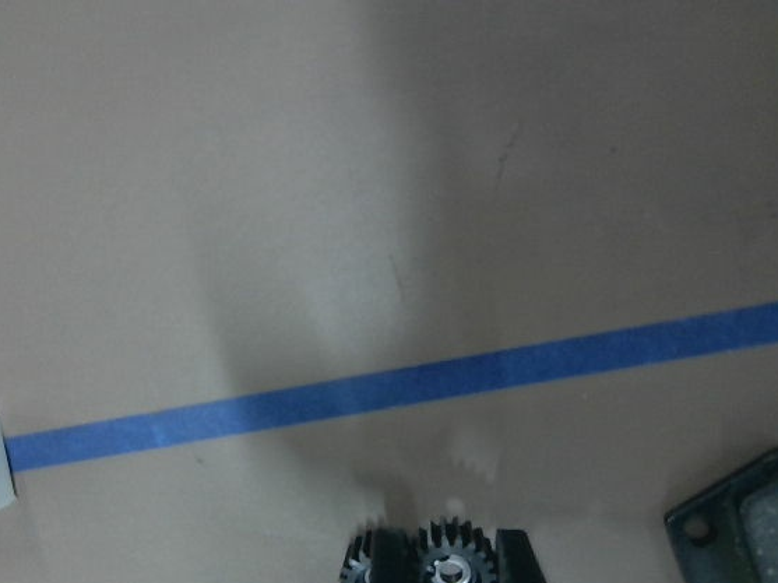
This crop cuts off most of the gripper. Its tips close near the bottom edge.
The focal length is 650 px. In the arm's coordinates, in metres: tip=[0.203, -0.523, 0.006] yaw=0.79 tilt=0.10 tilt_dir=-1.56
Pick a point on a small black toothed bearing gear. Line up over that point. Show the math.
Small black toothed bearing gear: pixel (456, 555)
Where the gripper would land: (449, 570)
Error right in the image: about 0.001 m
Error up in the image: about 0.007 m
Image right, in the arm's axes = (cos(yaw), sin(yaw)) = (cos(0.79), sin(0.79)) = (0.704, 0.710)
Image up, in the arm's axes = (-sin(yaw), cos(yaw)) = (-0.710, 0.704)
Move = error right * image right + error up * image up = 0.001 * (0.704, 0.710) + 0.007 * (-0.710, 0.704) = (-0.004, 0.006) m
Target = tip + move = (0.203, -0.523) + (-0.004, 0.006) = (0.199, -0.517) m
Length of the move = sqrt((-0.004)^2 + 0.006^2) = 0.007 m
Lined up to begin with (within 0.02 m)? 0.007 < 0.02, so yes
